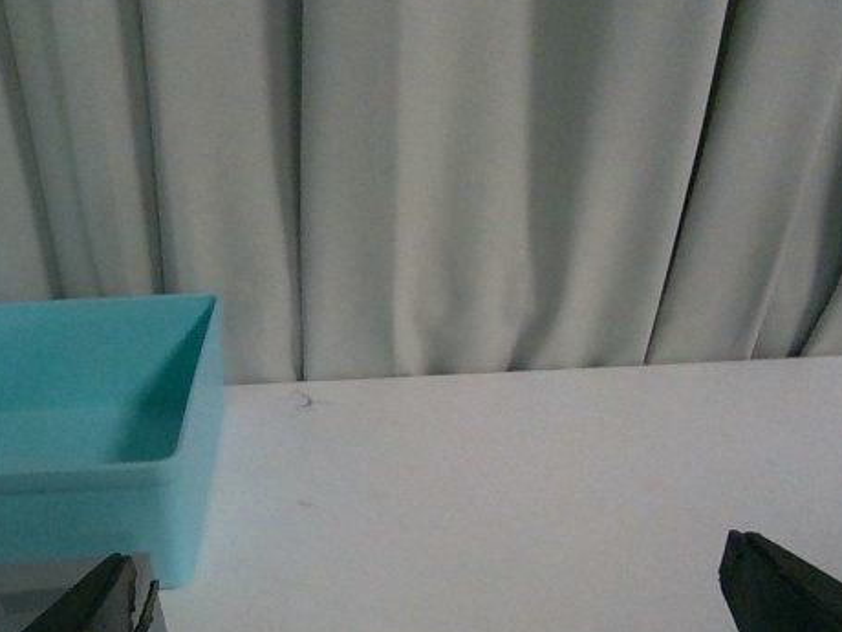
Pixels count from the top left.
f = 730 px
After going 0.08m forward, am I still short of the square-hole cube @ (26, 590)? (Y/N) Y
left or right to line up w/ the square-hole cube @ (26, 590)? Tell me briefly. In this image, the square-hole cube @ (26, 590) sits on the gripper's left.
